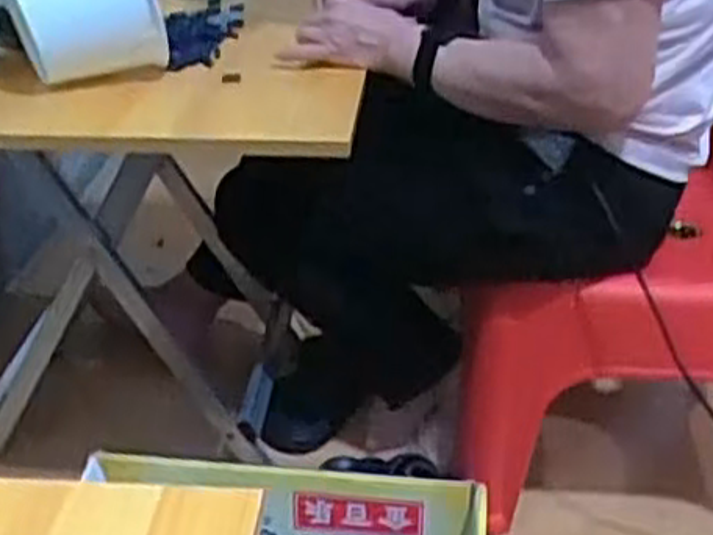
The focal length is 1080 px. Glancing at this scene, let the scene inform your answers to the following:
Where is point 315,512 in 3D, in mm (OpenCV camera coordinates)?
(-40, 232, 1047)

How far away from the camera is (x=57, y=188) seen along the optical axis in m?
1.084

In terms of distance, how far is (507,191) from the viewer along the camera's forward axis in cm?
105.4

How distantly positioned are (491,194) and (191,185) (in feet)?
1.487

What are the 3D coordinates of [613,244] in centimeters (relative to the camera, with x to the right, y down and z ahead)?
(26.0, -2.3, 110.3)

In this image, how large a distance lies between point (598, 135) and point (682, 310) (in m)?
0.212

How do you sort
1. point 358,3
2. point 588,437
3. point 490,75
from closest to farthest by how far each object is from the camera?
point 490,75 → point 358,3 → point 588,437

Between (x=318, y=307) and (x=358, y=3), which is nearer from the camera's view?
(x=358, y=3)

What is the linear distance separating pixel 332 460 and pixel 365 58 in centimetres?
48.7

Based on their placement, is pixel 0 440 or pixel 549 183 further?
pixel 0 440

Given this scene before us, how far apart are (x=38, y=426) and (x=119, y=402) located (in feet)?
0.330

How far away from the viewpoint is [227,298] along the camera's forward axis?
4.921 feet

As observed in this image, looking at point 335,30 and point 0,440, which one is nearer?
point 335,30

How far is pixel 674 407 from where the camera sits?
138.2 cm

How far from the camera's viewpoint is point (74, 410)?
1327 mm

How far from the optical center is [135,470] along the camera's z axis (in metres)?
1.051

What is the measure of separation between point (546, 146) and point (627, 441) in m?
0.512

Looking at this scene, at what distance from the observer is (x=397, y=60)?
1035 mm

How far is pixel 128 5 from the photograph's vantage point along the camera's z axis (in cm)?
96.7

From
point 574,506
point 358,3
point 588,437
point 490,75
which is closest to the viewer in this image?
point 490,75

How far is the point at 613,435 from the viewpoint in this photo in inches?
53.71

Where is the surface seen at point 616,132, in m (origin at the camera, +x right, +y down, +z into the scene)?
(0.236, -0.123, 0.981)

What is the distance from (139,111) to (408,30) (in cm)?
27.3
